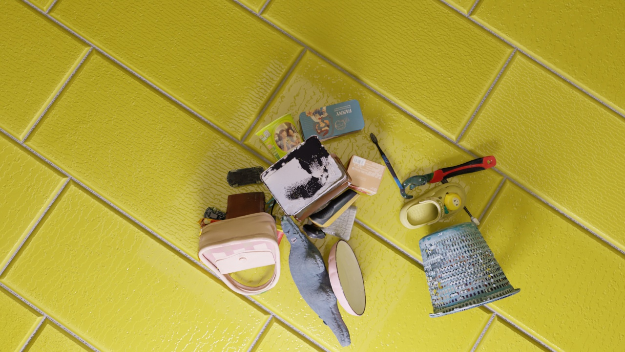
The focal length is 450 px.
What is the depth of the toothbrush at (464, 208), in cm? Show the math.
Edges: (442, 179), (478, 224)
True size across the line of sight ≈ 15.8 cm
Size in pixels = √((478 − 442)² + (224 − 179)²) = 58 px
Distance = focal length × true size ÷ size in pixels = 450 × 15.8 ÷ 58 = 122.6 cm
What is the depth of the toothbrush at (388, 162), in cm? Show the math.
Edges: (370, 133), (405, 197)
True size across the line of sight ≈ 20.0 cm
Size in pixels = √((405 − 370)² + (197 − 133)²) = 73 px
Distance = focal length × true size ÷ size in pixels = 450 × 20.0 ÷ 73 = 123.3 cm
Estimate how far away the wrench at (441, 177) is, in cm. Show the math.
Edges: (401, 191), (493, 156)
True size across the line of sight ≈ 27.1 cm
Size in pixels = √((493 − 401)² + (191 − 156)²) = 98 px
Distance = focal length × true size ÷ size in pixels = 450 × 27.1 ÷ 98 = 124.4 cm
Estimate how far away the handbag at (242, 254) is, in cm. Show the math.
Edges: (246, 215), (246, 295)
True size across the line of sight ≈ 20.3 cm
Size in pixels = 295 − 215 = 80 px
Distance = focal length × true size ÷ size in pixels = 450 × 20.3 ÷ 80 = 114.2 cm
